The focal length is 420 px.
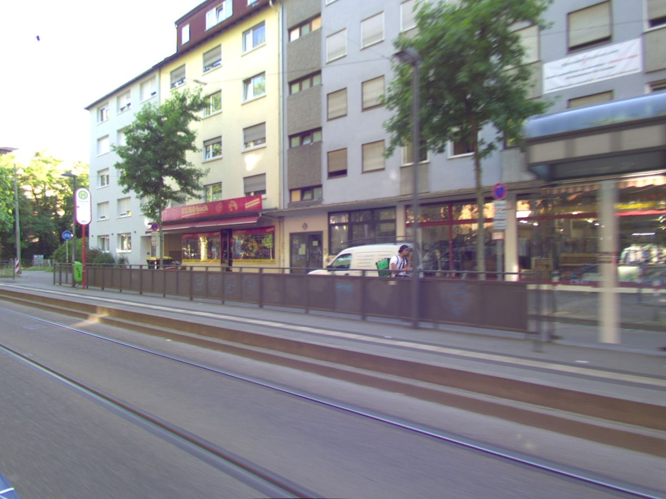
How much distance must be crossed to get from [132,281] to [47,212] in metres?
53.6

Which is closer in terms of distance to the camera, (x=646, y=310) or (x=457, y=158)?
(x=646, y=310)

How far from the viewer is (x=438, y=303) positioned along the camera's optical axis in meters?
7.05

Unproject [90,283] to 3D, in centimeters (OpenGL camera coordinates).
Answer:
(-933, -127, -1533)

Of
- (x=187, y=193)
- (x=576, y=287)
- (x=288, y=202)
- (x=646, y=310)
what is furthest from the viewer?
(x=187, y=193)

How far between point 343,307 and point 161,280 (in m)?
6.74

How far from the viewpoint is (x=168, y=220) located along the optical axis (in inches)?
1070

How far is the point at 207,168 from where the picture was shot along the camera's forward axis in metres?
25.9

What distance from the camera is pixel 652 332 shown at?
827 cm

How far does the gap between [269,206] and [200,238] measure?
6.99 m

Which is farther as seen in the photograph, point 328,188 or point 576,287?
point 328,188

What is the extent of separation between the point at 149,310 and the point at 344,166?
42.0 feet

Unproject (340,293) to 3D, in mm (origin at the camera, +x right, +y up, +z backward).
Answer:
(141, -839, -8187)

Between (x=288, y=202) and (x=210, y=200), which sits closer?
(x=288, y=202)

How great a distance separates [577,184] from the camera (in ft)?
41.5

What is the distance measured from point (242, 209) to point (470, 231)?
42.0ft

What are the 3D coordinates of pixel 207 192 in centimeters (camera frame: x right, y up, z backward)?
(-822, 362, -2663)

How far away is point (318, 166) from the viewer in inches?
801

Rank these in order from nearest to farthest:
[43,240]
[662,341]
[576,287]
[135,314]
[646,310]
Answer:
[662,341]
[135,314]
[646,310]
[576,287]
[43,240]

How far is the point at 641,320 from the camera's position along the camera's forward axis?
355 inches

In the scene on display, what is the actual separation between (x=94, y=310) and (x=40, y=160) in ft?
197

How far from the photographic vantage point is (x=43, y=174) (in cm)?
5090

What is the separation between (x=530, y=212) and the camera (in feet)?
48.6
